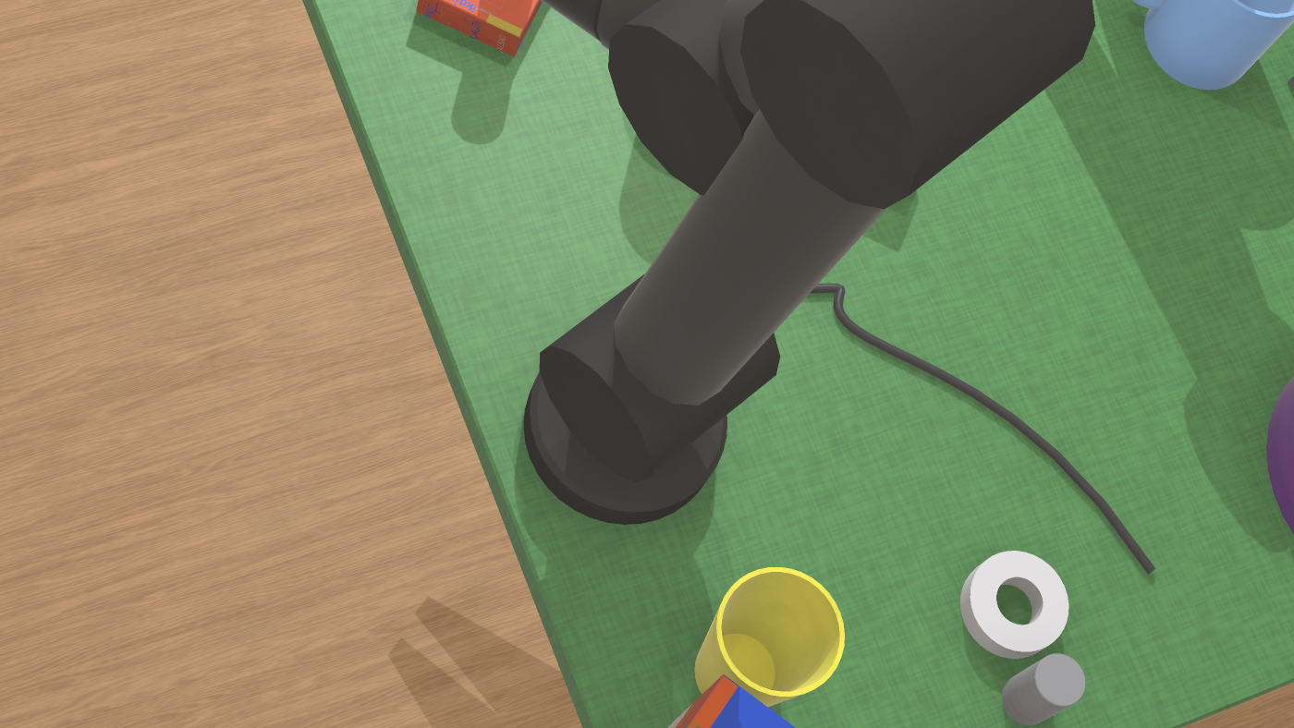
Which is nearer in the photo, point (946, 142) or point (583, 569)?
point (946, 142)

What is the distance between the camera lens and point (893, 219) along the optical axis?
1.46m

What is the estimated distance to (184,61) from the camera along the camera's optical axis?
2384 millimetres

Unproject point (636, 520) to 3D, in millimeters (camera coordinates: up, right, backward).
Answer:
(-100, -7, -1324)

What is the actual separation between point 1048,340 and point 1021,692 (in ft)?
0.87

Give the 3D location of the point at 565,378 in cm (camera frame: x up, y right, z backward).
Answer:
(-0.8, -4.8, -122.5)

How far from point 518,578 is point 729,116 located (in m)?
1.34

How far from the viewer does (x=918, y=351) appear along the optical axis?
1.42 metres

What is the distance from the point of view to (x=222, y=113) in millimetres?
2370

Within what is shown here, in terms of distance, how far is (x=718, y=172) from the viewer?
3.278 feet

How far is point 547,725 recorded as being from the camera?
2.19 m

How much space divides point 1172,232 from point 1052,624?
12.85 inches

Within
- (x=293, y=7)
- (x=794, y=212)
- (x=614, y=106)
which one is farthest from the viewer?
(x=293, y=7)

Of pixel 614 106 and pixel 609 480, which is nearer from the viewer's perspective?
pixel 609 480

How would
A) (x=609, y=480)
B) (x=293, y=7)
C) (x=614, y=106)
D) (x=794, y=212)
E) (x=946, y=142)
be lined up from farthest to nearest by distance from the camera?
(x=293, y=7) > (x=614, y=106) > (x=609, y=480) > (x=794, y=212) > (x=946, y=142)

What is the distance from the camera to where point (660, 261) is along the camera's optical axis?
1.10 metres

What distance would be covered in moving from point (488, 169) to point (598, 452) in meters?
0.25

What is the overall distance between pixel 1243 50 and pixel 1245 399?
0.834ft

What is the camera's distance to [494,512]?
226.4 centimetres

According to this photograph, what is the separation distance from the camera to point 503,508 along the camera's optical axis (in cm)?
133.7

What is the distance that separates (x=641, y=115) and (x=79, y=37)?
1.51 m

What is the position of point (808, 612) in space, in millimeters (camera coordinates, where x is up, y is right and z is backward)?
(-151, 97, -1255)

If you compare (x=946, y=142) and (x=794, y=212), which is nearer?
(x=946, y=142)
